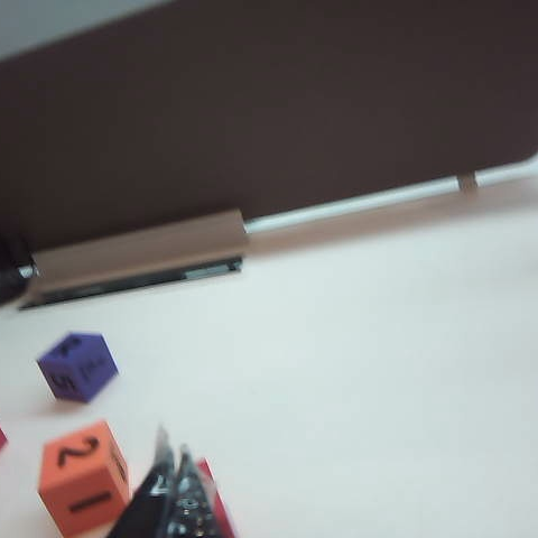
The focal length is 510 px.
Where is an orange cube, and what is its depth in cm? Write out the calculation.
Pixel: (84, 475)
Opposite edges: (41, 498), (125, 464)
Size in pixels = sqrt((125 - 41)**2 + (498 - 464)**2) = 91 px
Physical size ~ 6.8 cm
Depth = focal length * physical size / size in pixels = 510 * 6.8 / 91 = 38.1 cm
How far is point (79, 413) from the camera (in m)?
0.515
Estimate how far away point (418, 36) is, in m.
0.630
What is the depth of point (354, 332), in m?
0.502
